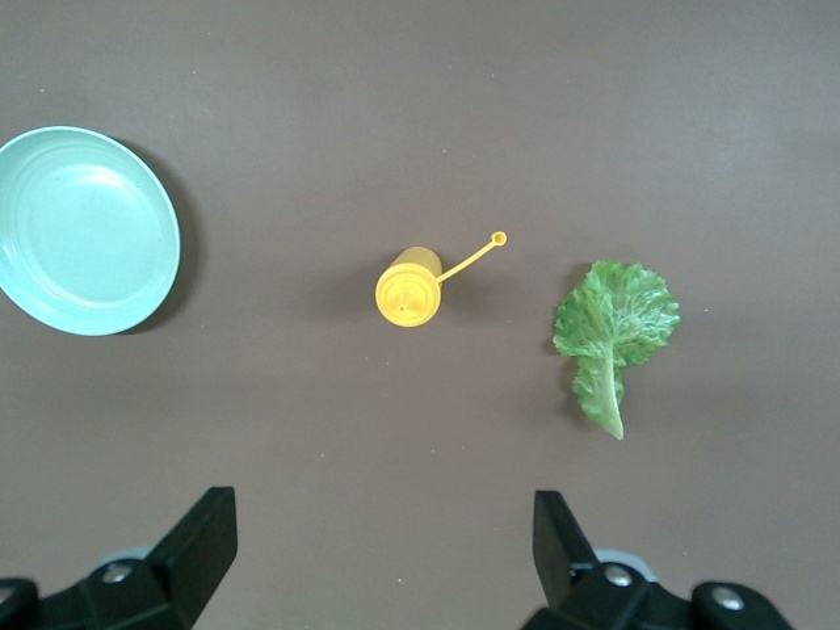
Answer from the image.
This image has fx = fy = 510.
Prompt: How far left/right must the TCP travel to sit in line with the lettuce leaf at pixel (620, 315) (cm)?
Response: Just about 20 centimeters to the right.

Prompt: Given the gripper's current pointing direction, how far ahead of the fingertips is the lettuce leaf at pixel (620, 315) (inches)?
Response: 13 inches forward.

